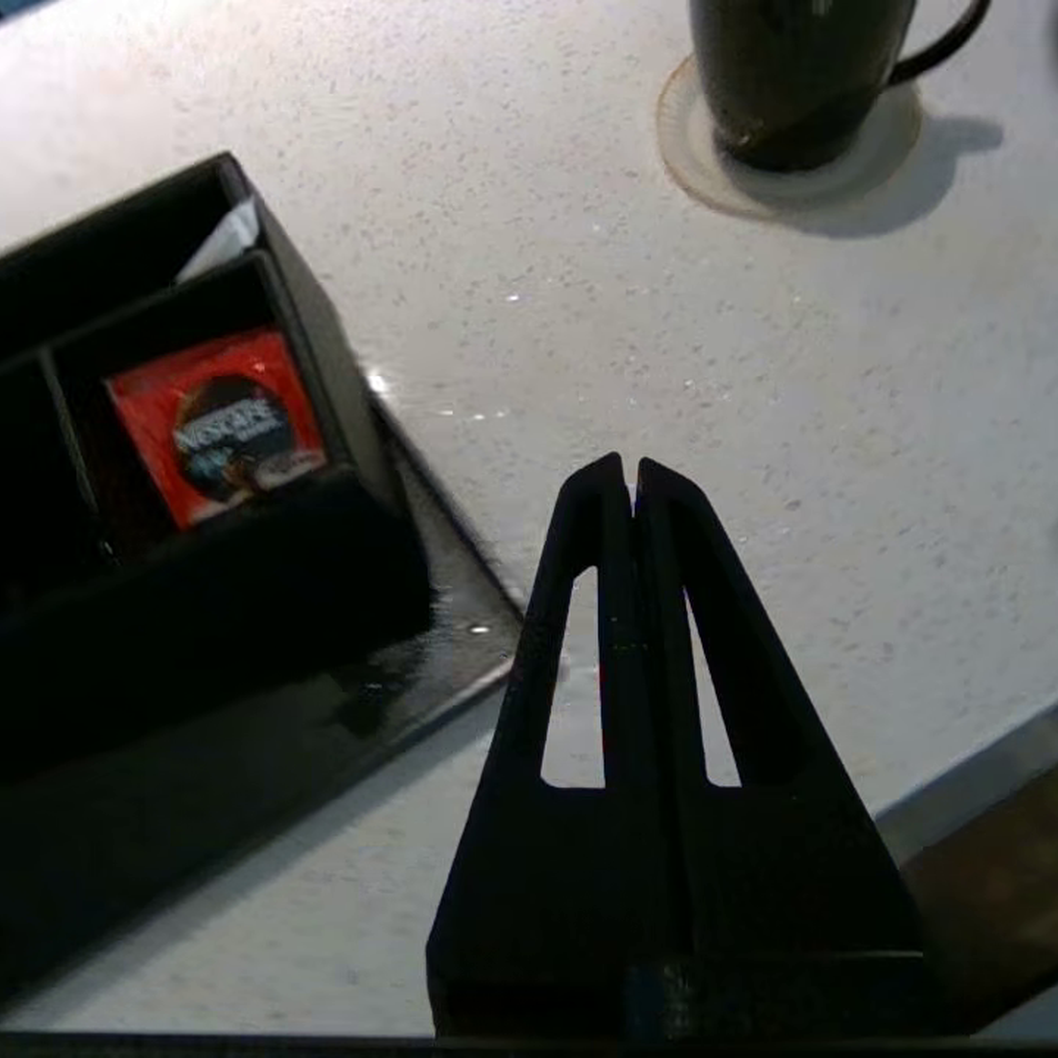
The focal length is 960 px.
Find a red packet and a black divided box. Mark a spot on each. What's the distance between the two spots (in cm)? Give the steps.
Red packet: at (210, 401), depth ≈ 32.9 cm
Black divided box: at (80, 619), depth ≈ 30.4 cm
Difference across the image ≈ 8.0 cm
Depth difference = 32.9 - 30.4 = 2.5 cm
Straight-line distance = √(difference across the image² + depth difference²) = √(8.0² + 2.5²) = 8.4 cm
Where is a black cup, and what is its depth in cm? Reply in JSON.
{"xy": [798, 68], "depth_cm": 36.9}
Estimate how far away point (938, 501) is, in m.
0.35
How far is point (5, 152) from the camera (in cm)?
49.0
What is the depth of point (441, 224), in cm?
43.8
